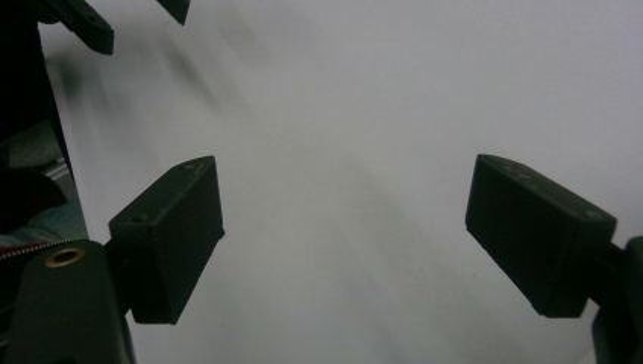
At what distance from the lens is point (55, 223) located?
12.01 inches

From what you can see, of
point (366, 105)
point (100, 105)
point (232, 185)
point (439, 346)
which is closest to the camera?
point (439, 346)

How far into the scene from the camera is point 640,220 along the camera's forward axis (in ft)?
0.592

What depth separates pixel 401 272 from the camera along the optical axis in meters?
0.185

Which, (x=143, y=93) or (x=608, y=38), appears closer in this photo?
(x=608, y=38)

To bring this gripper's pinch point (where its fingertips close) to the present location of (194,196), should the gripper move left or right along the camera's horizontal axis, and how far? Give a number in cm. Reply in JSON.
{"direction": "left", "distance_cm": 4.1}

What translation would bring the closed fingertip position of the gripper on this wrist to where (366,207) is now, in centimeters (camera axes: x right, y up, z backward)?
(2.0, -1.0, -9.8)

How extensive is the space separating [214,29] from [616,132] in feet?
1.154

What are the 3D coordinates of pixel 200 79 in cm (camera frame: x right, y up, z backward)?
(-11.0, 9.4, -30.2)

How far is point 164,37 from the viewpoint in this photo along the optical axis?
1.143ft

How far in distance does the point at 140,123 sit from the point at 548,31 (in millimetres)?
351

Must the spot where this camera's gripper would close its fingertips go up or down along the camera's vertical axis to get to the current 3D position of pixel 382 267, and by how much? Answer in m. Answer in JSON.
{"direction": "down", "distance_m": 0.043}

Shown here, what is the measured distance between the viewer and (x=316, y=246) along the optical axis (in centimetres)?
20.1

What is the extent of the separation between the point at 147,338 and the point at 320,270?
106 millimetres

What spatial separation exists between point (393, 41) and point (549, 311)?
0.264 meters

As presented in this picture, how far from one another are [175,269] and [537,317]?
17.4 cm

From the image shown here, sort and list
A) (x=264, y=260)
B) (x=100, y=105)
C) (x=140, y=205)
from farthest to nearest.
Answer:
(x=100, y=105)
(x=264, y=260)
(x=140, y=205)

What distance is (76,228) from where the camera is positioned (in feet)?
0.963

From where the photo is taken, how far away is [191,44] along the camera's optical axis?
0.334m

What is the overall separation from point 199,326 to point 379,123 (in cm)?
17.8

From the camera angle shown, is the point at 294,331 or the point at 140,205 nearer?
the point at 140,205

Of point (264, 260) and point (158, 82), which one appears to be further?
point (158, 82)

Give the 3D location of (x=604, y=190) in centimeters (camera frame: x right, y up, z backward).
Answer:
(16.7, -0.5, -19.2)

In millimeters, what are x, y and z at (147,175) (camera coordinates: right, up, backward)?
(-133, 5, -252)

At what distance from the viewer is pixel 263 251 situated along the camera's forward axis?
0.205m

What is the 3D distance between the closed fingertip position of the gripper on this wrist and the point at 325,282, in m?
0.092

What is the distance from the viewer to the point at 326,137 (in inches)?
9.64
